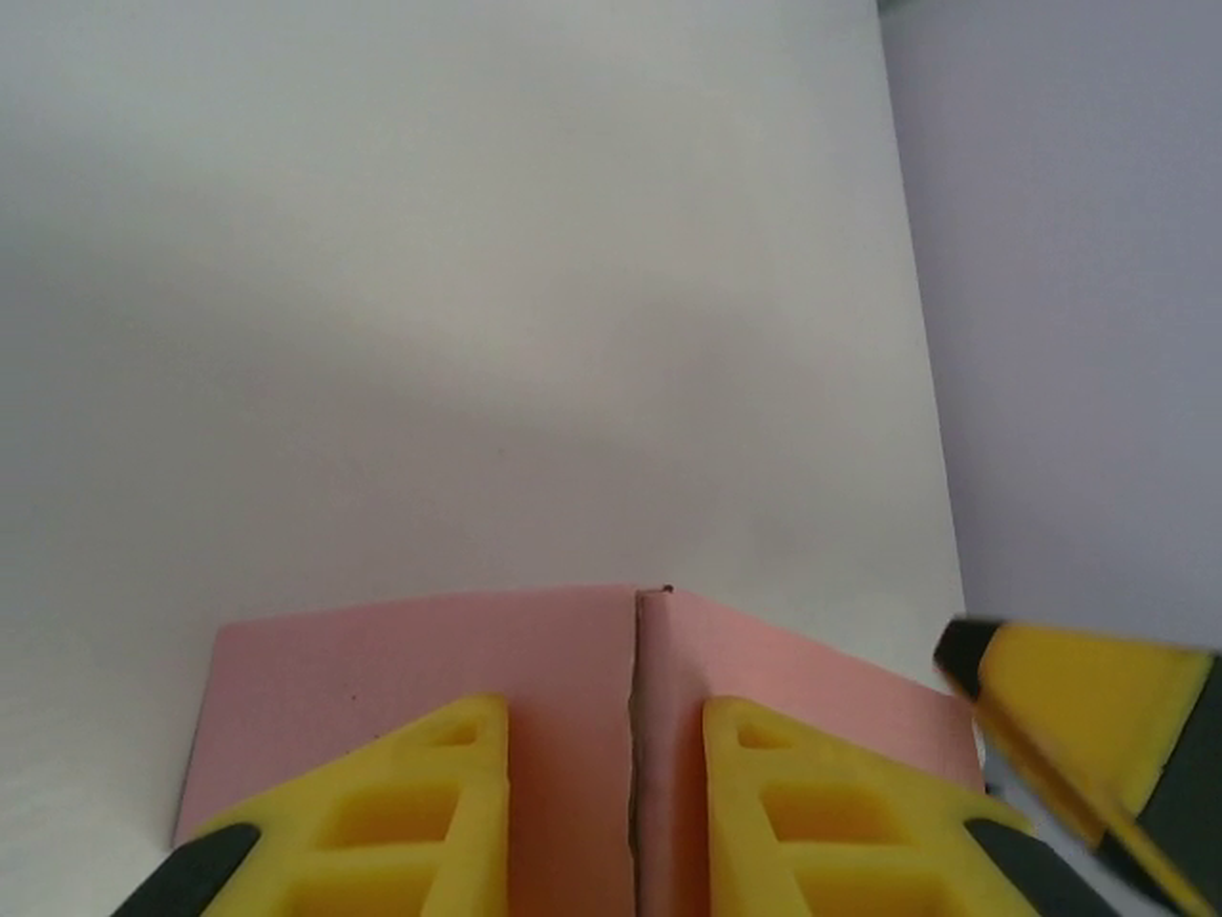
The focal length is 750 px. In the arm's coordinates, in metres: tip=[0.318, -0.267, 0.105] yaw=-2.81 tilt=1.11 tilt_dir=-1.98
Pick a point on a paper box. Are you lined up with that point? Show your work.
Paper box: pixel (554, 669)
Spot straight below the gripper: (247, 708)
Offset right in the image ≈ -0.014 m (measured parallel to the ground, though from here the point appears right of the landing spot)
Offset up in the image ≈ 0.008 m
Image right, in the arm's axes = (cos(yaw), sin(yaw)) = (cos(-2.81), sin(-2.81)) = (-0.946, -0.326)
Image up, in the arm's axes = (-sin(yaw), cos(yaw)) = (0.326, -0.946)
Move = offset right · image right + offset up · image up = -0.014 · (-0.946, -0.326) + 0.008 · (0.326, -0.946) = (0.016, -0.003) m
New position = tip + move = (0.318, -0.267) + (0.016, -0.003) = (0.334, -0.270) m
Length of the move = √(0.016² + (-0.003)²) = 0.016 m
Lined up (within 0.02 m)? 0.016 < 0.02, so yes
